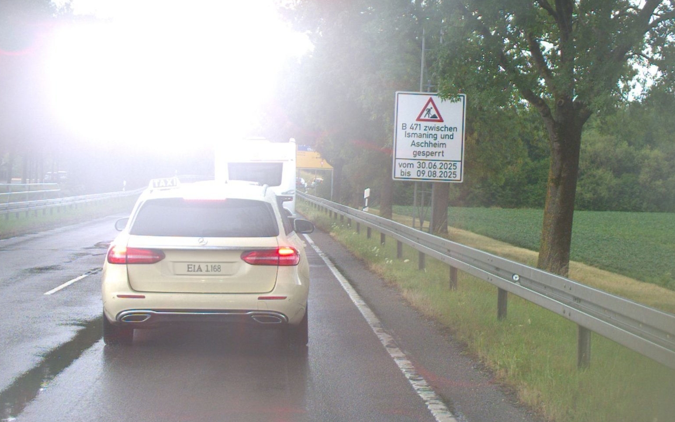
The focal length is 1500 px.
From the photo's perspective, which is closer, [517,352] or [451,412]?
[451,412]

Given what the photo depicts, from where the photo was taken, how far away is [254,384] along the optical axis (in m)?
12.2

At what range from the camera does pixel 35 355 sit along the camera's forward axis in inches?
504

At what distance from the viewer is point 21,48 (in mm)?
73739

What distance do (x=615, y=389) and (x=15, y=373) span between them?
4.64 meters

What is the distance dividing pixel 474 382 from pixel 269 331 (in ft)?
6.21

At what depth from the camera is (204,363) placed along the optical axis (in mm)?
12367

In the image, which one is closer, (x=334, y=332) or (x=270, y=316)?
(x=270, y=316)

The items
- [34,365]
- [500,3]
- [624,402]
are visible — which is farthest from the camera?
[500,3]

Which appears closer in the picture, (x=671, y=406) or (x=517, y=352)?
(x=671, y=406)

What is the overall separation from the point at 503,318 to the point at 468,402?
16.1 feet

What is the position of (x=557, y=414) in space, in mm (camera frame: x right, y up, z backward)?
(1397, -1281, -9545)

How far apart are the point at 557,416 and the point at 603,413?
0.28 metres

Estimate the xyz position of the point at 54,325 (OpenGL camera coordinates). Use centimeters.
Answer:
(-293, -118, -1546)

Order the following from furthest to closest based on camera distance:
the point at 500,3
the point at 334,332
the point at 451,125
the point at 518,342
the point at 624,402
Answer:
1. the point at 451,125
2. the point at 500,3
3. the point at 334,332
4. the point at 518,342
5. the point at 624,402

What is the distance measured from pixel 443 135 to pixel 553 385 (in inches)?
1261

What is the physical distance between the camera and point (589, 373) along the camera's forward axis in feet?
37.0

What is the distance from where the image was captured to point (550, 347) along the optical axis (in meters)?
13.1

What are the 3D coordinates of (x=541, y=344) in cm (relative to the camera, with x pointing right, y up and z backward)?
(180, -117, -1326)

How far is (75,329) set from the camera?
49.3 feet

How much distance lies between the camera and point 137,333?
12.5m

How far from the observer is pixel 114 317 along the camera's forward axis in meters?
12.6

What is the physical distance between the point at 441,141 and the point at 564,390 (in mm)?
32184
